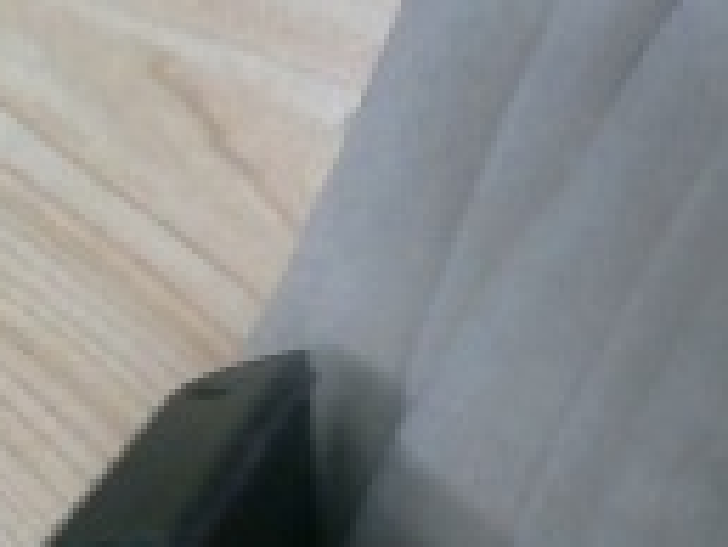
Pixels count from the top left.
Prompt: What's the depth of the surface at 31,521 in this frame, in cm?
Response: 14.5 cm

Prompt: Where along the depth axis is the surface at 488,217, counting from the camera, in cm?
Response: 10.5 cm

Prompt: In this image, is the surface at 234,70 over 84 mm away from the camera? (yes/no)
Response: yes

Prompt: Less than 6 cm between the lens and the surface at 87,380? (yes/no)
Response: no

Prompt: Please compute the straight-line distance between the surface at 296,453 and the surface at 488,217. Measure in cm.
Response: 2.7 cm

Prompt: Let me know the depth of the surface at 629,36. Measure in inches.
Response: 4.0 in

